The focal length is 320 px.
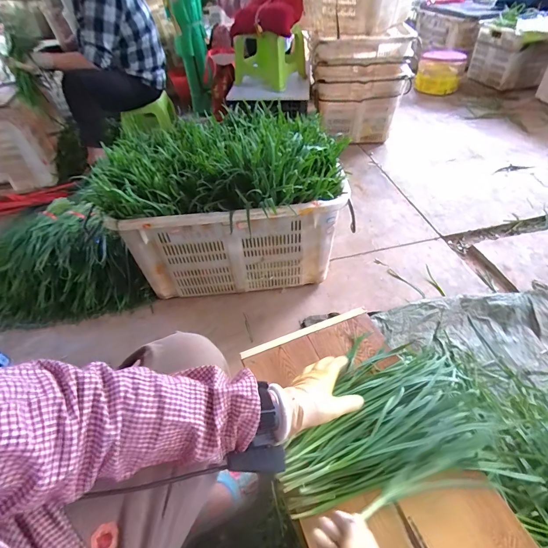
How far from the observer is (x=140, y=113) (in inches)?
64.16

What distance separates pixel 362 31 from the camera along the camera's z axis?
1.483m

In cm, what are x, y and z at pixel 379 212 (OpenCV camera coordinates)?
(45.5, -26.7, 139.7)

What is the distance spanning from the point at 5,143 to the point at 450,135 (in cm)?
231.9

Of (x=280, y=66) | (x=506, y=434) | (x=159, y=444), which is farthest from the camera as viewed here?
(x=280, y=66)

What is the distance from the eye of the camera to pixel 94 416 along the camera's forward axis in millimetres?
298

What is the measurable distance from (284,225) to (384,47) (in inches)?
44.32

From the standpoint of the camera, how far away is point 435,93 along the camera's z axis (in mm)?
2195

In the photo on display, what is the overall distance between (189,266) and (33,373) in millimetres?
697

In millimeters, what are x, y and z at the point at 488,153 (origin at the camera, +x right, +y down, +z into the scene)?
(1115, -625, 1675)

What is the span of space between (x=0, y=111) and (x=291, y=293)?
1.583 metres

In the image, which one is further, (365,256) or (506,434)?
(365,256)

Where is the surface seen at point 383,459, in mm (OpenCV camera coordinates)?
(176, 299, 519)

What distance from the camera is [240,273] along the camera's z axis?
101.0 centimetres

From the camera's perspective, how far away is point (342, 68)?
1463mm

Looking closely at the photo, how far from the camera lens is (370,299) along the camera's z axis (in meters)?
1.088

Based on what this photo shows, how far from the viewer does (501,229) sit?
1296 mm

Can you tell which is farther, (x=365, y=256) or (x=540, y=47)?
(x=540, y=47)

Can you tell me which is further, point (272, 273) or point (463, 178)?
point (463, 178)

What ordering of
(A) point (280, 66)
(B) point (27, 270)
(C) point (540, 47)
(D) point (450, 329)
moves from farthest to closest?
(C) point (540, 47), (A) point (280, 66), (B) point (27, 270), (D) point (450, 329)

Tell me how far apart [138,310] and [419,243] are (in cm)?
104.9

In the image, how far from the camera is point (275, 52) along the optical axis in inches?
56.67

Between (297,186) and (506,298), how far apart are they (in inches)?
29.65
